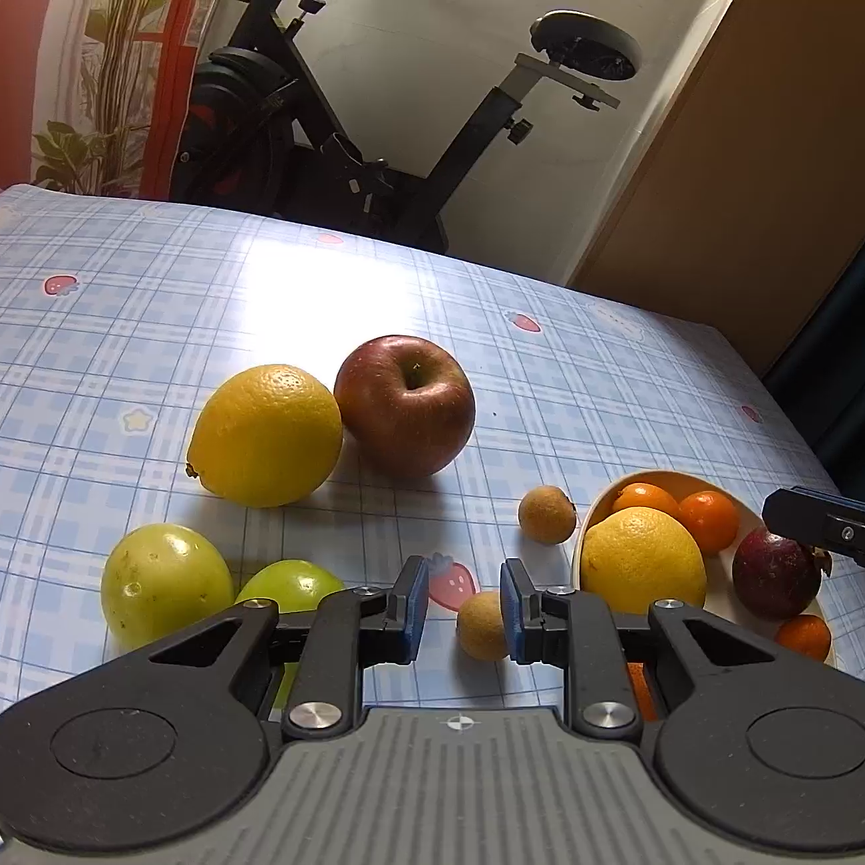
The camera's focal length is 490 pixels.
For the red apple at (403, 394), the width is 0.054 meters.
Looking at the red apple at (403, 394) and the exercise bike at (240, 157), the one further back is the exercise bike.
